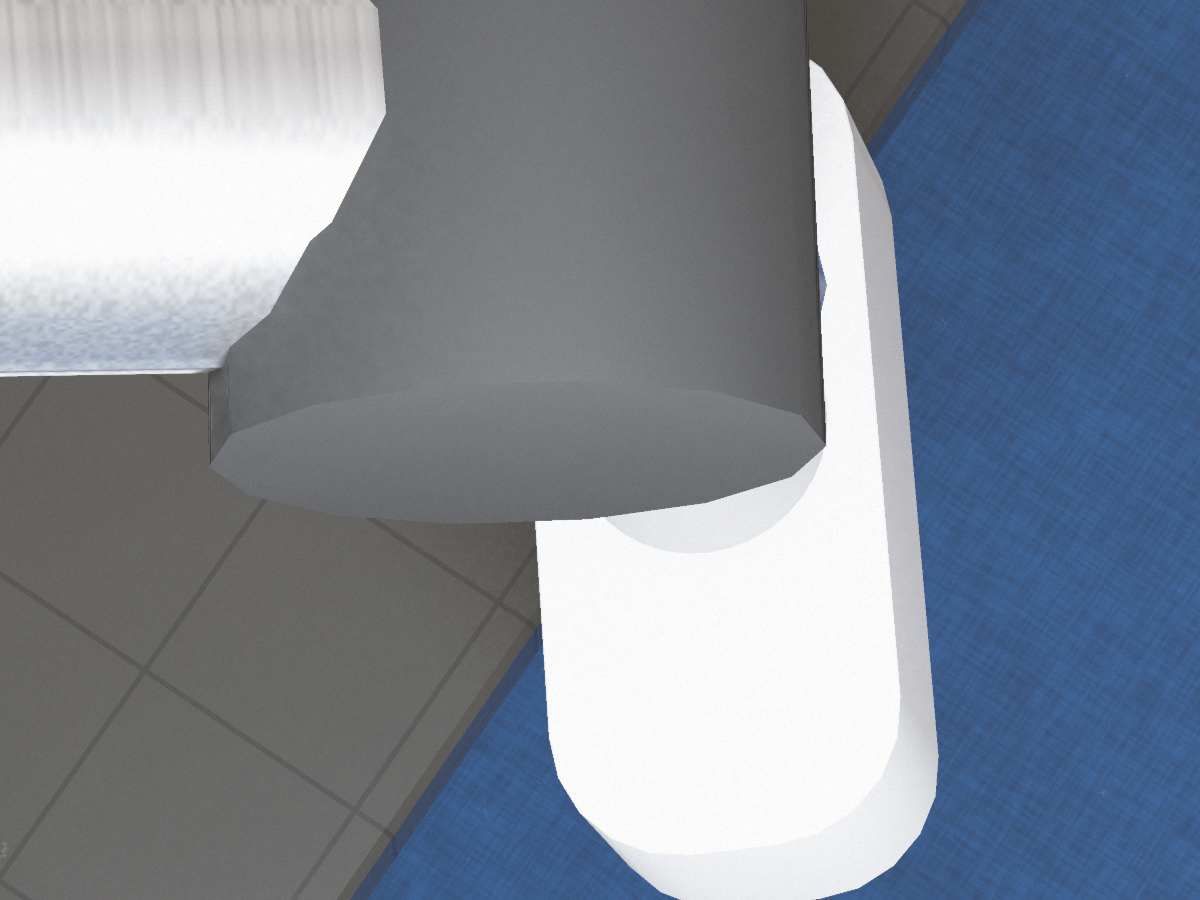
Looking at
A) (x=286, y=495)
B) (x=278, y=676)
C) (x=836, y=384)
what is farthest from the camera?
(x=278, y=676)

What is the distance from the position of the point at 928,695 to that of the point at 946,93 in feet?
3.422

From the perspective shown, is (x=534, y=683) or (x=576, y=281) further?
(x=534, y=683)

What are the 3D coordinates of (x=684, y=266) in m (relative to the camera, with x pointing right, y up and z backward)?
(0.011, 0.023, -0.709)

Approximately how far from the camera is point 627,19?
713mm

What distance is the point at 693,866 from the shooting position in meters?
0.865

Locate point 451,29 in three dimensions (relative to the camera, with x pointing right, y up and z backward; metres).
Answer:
(-0.019, 0.054, -0.709)

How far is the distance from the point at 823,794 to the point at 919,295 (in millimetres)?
1055

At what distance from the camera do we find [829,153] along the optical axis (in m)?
0.885

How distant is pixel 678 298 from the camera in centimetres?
70.7

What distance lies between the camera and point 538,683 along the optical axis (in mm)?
1870

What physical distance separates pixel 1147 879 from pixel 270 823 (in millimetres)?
797

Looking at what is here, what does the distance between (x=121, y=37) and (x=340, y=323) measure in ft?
0.150

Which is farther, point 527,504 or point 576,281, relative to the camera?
point 527,504

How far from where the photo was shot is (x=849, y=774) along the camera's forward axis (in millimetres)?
855

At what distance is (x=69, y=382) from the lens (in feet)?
3.684

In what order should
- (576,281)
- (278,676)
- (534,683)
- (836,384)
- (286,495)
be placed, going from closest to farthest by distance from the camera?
(576,281) → (286,495) → (836,384) → (278,676) → (534,683)

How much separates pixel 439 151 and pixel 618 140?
0.023 meters

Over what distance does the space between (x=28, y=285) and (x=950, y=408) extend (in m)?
1.205

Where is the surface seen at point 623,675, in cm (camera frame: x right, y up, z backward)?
(0.4, -3.5, -86.7)

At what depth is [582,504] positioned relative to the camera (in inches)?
30.20

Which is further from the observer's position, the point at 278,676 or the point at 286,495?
the point at 278,676

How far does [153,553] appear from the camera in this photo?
1.115 metres
